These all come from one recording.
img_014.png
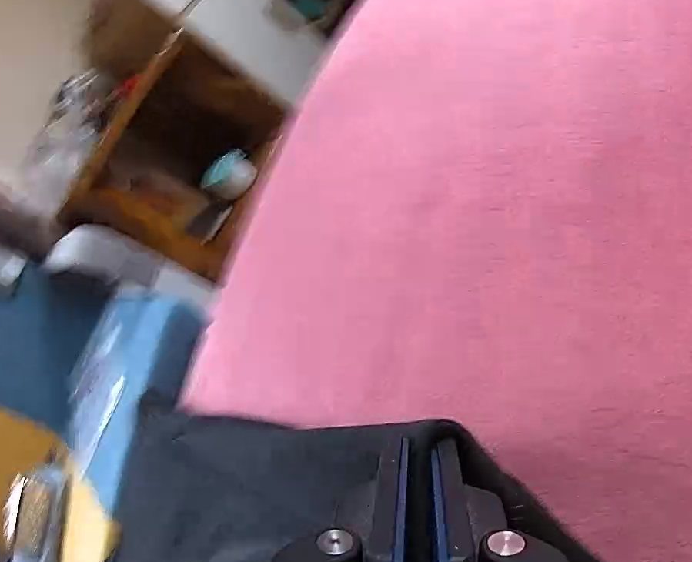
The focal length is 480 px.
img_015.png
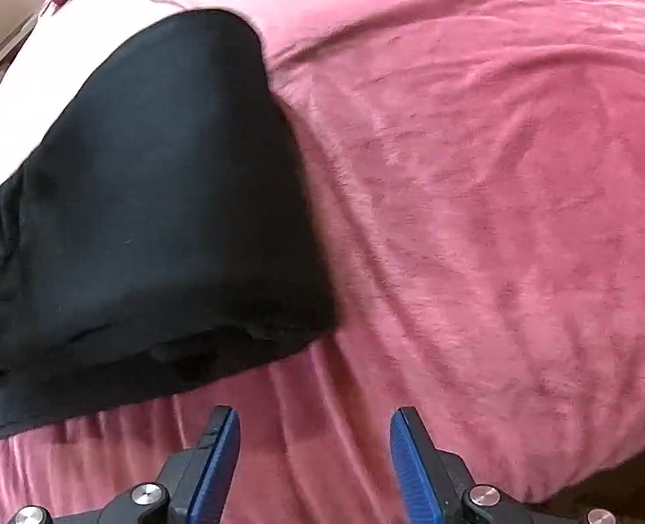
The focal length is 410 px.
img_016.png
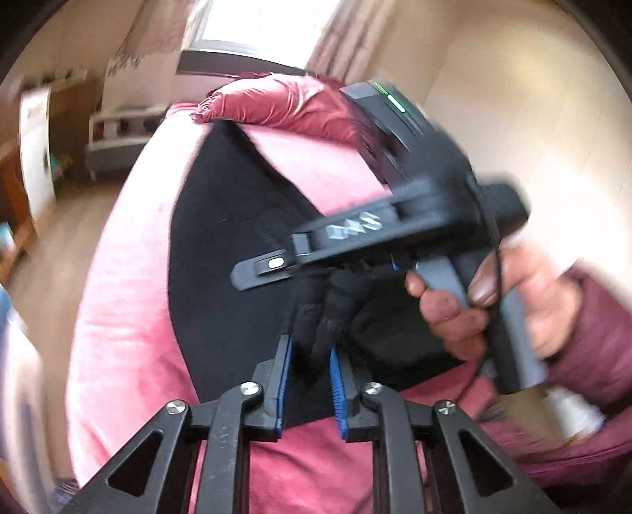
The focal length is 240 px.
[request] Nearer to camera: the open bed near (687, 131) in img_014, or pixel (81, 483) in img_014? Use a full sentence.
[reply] In the depth comparison of the open bed near (687, 131) in img_014 and pixel (81, 483) in img_014, the closer one is the open bed near (687, 131) in img_014.
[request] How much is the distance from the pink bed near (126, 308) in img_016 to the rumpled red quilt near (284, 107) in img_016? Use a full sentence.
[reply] A straight line from the pink bed near (126, 308) in img_016 to the rumpled red quilt near (284, 107) in img_016 would be 1136 mm long.
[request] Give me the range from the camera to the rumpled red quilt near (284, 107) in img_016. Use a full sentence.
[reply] From the look of it, the rumpled red quilt near (284, 107) in img_016 is 959 mm from the camera.
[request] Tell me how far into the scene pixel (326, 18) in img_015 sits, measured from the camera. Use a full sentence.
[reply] The estimated depth of pixel (326, 18) in img_015 from the camera is 238 mm.
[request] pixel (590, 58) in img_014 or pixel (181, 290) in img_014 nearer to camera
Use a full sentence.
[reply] Between pixel (590, 58) in img_014 and pixel (181, 290) in img_014, the one closer to the camera is pixel (590, 58) in img_014.
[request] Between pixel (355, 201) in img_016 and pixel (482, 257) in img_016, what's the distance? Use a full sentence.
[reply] Pixel (355, 201) in img_016 and pixel (482, 257) in img_016 are 499 mm apart.
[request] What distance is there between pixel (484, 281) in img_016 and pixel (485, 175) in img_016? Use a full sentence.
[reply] The segment joining pixel (484, 281) in img_016 and pixel (485, 175) in img_016 has a length of 2185 mm.
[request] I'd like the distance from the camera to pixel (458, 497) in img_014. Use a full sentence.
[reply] Seen from the camera, pixel (458, 497) in img_014 lies at a depth of 87 mm.
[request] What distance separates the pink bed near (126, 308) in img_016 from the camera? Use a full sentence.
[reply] The pink bed near (126, 308) in img_016 lies at roughly 204 mm from the camera.
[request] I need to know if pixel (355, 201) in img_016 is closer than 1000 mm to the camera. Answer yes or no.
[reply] yes
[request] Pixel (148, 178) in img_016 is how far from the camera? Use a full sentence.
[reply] Relative to the camera, pixel (148, 178) in img_016 sits at a depth of 397 mm.
